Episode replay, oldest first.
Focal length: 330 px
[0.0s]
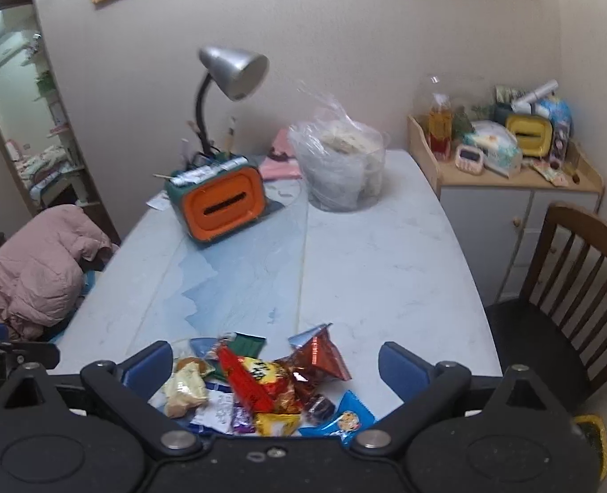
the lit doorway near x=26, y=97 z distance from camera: 229 cm
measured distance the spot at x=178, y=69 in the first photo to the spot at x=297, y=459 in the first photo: 115 cm
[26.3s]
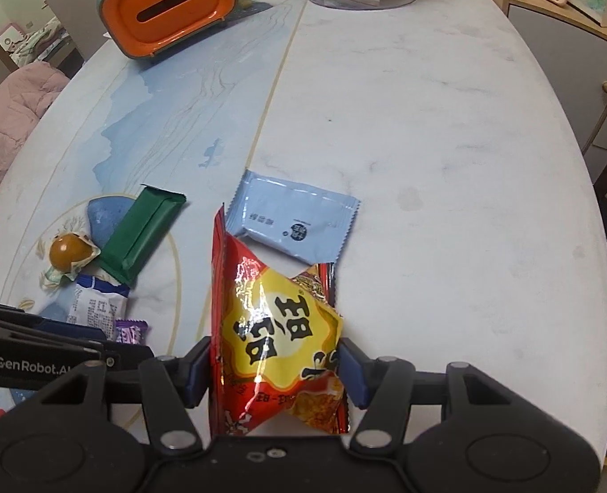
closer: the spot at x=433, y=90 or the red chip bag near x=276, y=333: The red chip bag near x=276, y=333
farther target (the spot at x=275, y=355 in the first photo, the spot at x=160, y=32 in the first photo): The spot at x=160, y=32 in the first photo
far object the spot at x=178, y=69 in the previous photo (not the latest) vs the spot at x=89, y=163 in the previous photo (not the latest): The spot at x=89, y=163 in the previous photo (not the latest)
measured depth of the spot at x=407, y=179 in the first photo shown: 85 cm
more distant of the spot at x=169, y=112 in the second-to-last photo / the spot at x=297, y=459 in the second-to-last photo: The spot at x=169, y=112 in the second-to-last photo
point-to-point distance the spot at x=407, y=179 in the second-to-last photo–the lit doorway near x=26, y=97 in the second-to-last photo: 374 cm
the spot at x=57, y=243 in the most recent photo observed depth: 24 cm
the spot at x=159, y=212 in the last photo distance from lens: 26 cm
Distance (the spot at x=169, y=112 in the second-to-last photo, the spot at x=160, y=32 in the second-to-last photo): 30 cm
